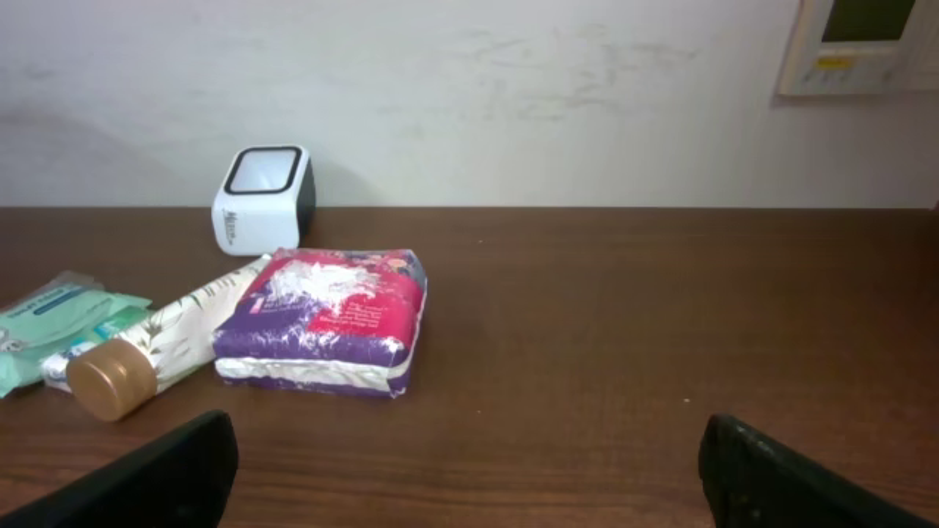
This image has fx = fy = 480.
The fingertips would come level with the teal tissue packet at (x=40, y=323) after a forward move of 0.216 meters.
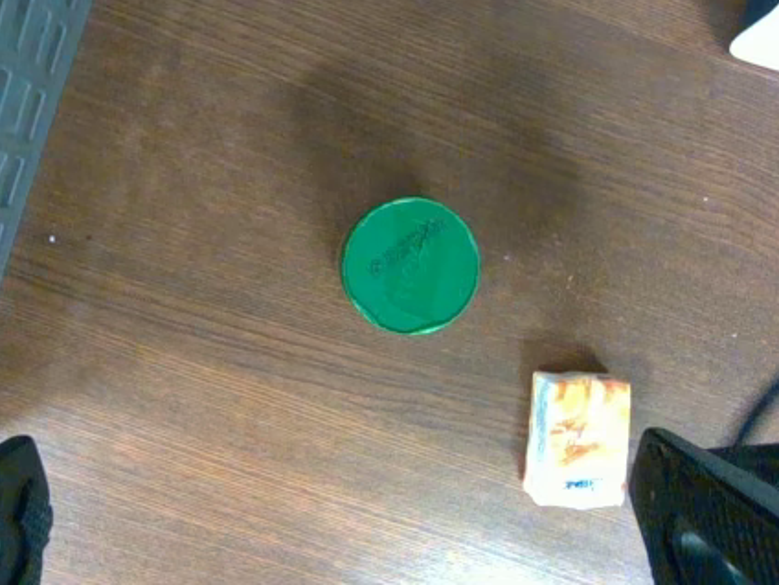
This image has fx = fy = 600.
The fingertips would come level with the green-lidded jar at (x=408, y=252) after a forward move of 0.187 meters.
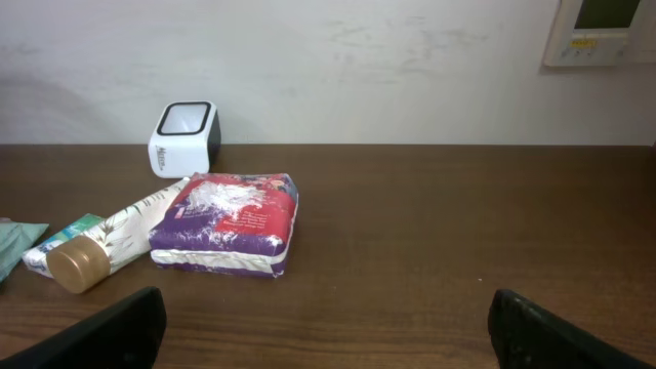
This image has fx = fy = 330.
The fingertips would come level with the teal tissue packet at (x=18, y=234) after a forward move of 0.243 meters.
